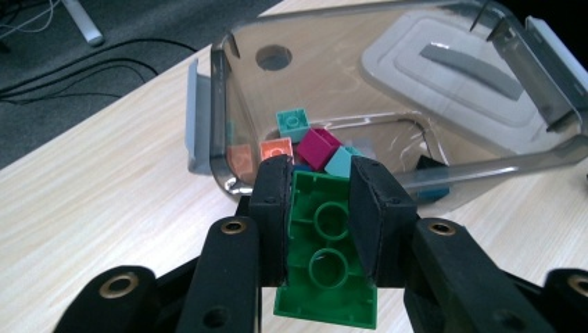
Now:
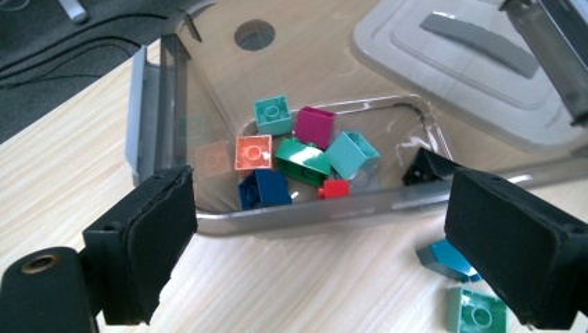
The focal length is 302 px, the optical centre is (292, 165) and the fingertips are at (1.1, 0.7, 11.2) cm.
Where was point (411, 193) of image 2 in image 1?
[419, 175]
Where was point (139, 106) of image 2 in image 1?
[194, 106]
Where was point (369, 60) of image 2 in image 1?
[375, 81]
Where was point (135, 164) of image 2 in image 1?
[193, 149]
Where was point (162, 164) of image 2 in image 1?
[214, 151]
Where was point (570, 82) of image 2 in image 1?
[545, 97]
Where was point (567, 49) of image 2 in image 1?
[541, 72]
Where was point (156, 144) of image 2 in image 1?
[209, 136]
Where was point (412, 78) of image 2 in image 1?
[413, 97]
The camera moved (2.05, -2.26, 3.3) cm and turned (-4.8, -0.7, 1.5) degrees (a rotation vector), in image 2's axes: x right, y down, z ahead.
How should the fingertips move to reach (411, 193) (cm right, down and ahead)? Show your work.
Match in image 1: (419, 175)
Lens distortion: small
Corrected for the turn = (419, 175) rotated by (4.8, 0.7, -1.5) degrees = (423, 146)
Shift in y = 146 - 193 = -47 px
Pixels from centre = 146 - 165 = -19 px
Depth = (focal length * move down - pixels from centre * move ahead) / shift = (302 * (-2.26) - (-19) * 3.3) / (-47) = (-682.52 - (-62.7)) / (-47) = -619.82 / (-47) = 13.2 cm
Right of the camera = (x - centre x) * depth / focal length = (411 - 292) * 13.2 / 302 = 5.2 cm
Down from the camera = (y - centre y) * depth / focal length = (193 - 165) * 13.2 / 302 = 1.2 cm
From the fingertips = (right, down, depth) - fingertips = (5.2, 1.2, 13.2) - (1.1, 0.7, 11.2) = (4.1, 0.5, 2.0) cm
Between the fingers? no
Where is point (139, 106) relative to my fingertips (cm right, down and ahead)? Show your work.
Match in image 1: (194, 106)
Lens distortion: small
Corrected for the turn = (194, 106) rotated by (4.8, 0.7, -1.5) degrees = (194, 82)
Shift in x = 194 - 139 = 55 px
Pixels from centre = 194 - 292 = -98 px
Depth = (focal length * move right - pixels from centre * move ahead) / shift = (302 * 2.05 - (-98) * 3.3) / 55 = (619.1 - (-323.4)) / 55 = 942.5 / 55 = 17.1 cm
Right of the camera = (x - centre x) * depth / focal length = (139 - 292) * 17.1 / 302 = -8.7 cm
Down from the camera = (y - centre y) * depth / focal length = (106 - 165) * 17.1 / 302 = -3.3 cm
From the fingertips = (right, down, depth) - fingertips = (-8.7, -3.3, 17.1) - (1.1, 0.7, 11.2) = (-9.8, -4.0, 5.9) cm
Between the fingers? no
